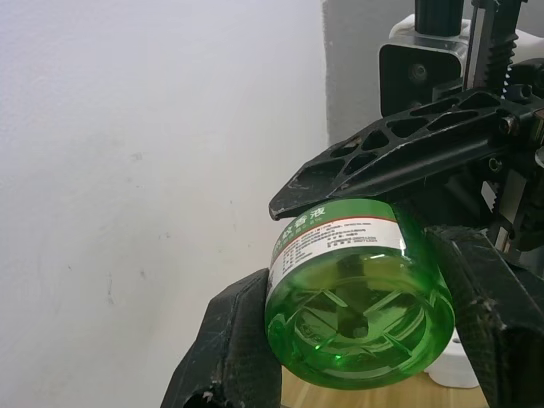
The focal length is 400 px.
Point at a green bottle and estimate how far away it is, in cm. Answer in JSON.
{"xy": [358, 315], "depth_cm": 9.0}
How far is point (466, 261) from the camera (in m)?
0.078
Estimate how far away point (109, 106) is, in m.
0.284
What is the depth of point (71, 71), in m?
0.248
